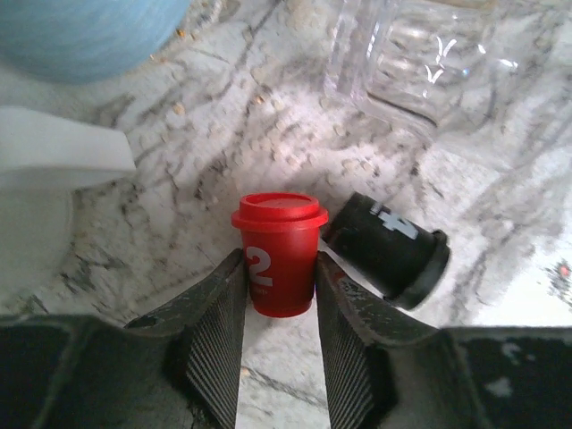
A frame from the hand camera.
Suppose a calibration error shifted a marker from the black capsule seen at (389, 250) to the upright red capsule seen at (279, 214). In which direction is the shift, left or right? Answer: left
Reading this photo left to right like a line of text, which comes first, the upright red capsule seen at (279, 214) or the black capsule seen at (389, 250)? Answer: the upright red capsule
